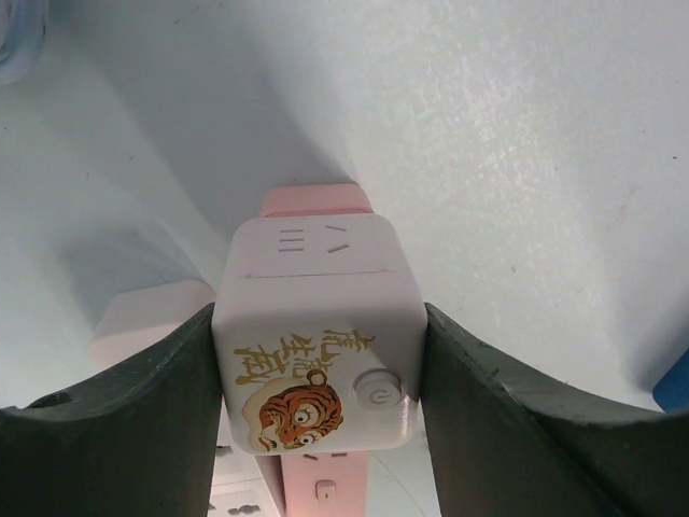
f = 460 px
**Question:** What depth does the camera see the spot at pixel (608, 349) at? Report lengths in inches.
**Answer:** 9.9 inches

**Question:** Find the real distance, not the image one, between the spot at pixel (502, 313) and the spot at pixel (271, 175). Report lengths in inches.
**Answer:** 5.2 inches

**Question:** how far the spot at pixel (137, 408) from the spot at pixel (525, 207)
Report lengths in inches.
**Answer:** 6.9 inches

**Question:** Depth check: which is nearer the camera, the spot at pixel (137, 408) or the spot at pixel (271, 175)?
**Answer:** the spot at pixel (137, 408)

**Question:** From this vantage point, how far off is the spot at pixel (409, 47)? Report lengths in inches.
**Answer:** 6.5 inches

**Question:** From where this photo was taken, how far away is the spot at pixel (525, 207)? Report lengths in inches.
**Answer:** 8.0 inches

**Question:** Could you tell me how far apart the spot at pixel (404, 291) and the spot at pixel (409, 47) really are? Report lengths in inches.
**Answer:** 3.7 inches

**Question:** Which sits further from the lens, the spot at pixel (404, 291) or the spot at pixel (502, 313)?
**Answer:** the spot at pixel (502, 313)

